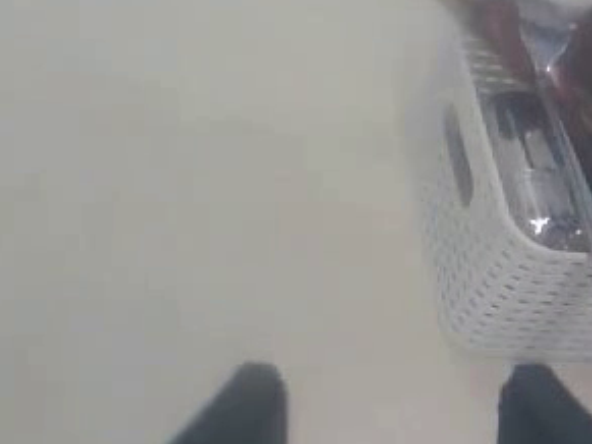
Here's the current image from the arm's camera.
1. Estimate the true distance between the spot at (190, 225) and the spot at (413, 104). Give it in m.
0.158 metres
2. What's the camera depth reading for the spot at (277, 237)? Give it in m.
0.464 metres
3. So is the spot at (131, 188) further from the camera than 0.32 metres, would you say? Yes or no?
yes
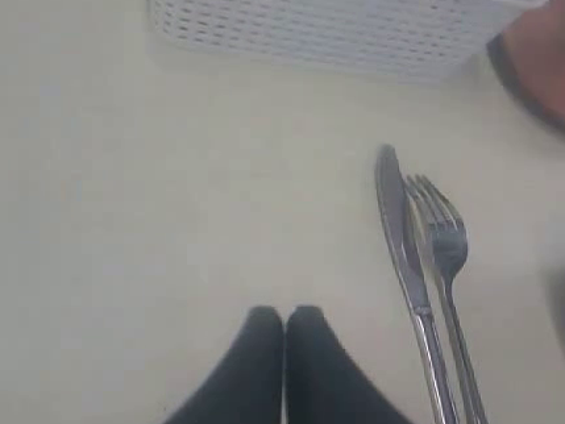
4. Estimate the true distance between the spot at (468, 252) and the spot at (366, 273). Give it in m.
0.070 metres
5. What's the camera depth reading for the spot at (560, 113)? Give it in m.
0.447 metres
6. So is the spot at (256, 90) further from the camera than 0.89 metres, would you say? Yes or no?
no
